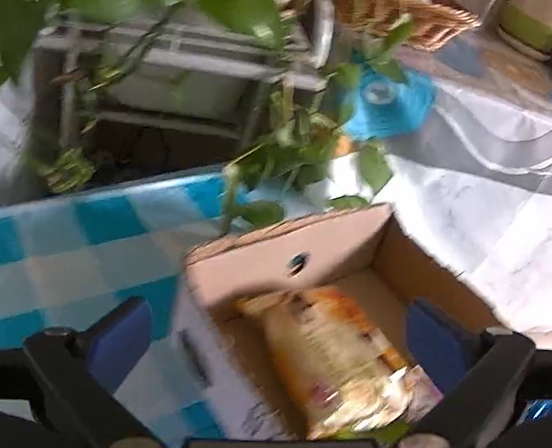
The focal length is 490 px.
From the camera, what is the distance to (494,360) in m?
0.09

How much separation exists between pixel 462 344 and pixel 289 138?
0.33m

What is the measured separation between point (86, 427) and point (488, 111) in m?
0.52

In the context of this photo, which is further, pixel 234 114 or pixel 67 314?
pixel 234 114

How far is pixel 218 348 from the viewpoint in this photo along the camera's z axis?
0.847 ft

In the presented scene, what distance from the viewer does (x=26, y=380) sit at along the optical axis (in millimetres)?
86

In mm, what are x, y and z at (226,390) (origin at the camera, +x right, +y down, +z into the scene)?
(-28, 94, 266)

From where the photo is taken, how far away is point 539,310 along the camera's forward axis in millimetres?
764

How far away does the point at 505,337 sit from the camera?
95mm

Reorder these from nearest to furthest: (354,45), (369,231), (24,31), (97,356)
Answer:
(97,356) < (24,31) < (369,231) < (354,45)

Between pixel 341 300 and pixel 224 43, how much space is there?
208 millimetres

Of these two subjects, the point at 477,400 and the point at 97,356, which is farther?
the point at 97,356

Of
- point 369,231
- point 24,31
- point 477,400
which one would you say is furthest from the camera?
point 369,231

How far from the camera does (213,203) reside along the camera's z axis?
0.47 metres

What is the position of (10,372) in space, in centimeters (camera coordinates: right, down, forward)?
(-5.3, 3.1, 8.5)

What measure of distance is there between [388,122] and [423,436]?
453 millimetres

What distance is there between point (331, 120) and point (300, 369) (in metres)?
0.26

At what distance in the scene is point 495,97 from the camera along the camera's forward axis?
19.11 inches

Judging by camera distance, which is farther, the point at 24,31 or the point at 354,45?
the point at 354,45

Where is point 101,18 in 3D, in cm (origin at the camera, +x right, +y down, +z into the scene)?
(-9.6, -11.0, 23.8)

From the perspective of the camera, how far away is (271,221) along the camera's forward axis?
434 mm

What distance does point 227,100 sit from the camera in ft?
2.08

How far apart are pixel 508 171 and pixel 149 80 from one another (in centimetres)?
46.7
